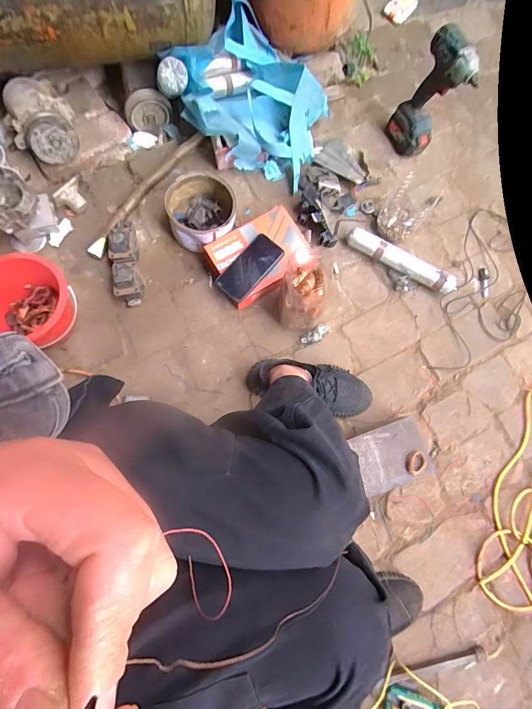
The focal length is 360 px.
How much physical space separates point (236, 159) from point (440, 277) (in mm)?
559

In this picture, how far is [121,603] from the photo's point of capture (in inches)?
3.66

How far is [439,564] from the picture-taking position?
2.397 ft

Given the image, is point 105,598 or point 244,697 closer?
point 105,598

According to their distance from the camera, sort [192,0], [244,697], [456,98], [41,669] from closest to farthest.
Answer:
[41,669] < [244,697] < [192,0] < [456,98]

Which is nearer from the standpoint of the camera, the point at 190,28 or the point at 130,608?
the point at 130,608

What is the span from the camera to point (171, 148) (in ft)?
2.964

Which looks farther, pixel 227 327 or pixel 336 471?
pixel 227 327

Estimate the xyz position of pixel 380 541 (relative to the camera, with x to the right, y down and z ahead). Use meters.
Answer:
(0.233, 0.382, 0.736)

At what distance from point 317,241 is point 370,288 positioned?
173mm

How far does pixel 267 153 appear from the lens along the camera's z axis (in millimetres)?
881

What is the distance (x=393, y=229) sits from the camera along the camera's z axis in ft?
2.879

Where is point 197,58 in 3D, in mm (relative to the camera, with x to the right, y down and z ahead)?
(-154, -668, 812)

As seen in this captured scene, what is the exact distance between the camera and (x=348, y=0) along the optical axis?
0.889 meters

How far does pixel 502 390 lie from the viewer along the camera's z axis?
0.826 meters

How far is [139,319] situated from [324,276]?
41.2cm

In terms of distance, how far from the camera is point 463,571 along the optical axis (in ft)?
2.391

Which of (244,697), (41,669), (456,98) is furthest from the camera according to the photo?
(456,98)

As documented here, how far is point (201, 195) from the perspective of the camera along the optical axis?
856 mm

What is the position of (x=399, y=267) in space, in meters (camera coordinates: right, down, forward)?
(0.314, -0.206, 0.851)

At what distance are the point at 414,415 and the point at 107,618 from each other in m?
0.806

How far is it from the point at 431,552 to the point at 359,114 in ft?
3.630

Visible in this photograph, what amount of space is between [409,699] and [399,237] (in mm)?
943
